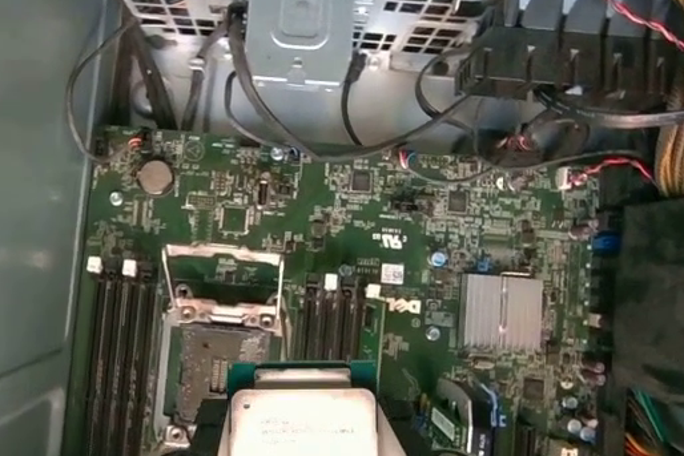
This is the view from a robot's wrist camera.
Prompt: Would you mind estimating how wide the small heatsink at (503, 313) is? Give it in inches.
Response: 1.8 in

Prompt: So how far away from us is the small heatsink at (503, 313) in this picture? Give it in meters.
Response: 0.301 m

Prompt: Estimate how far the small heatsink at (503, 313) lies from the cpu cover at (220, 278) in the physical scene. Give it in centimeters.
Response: 16.5 cm

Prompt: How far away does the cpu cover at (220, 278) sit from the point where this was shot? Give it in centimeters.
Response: 31.5 cm

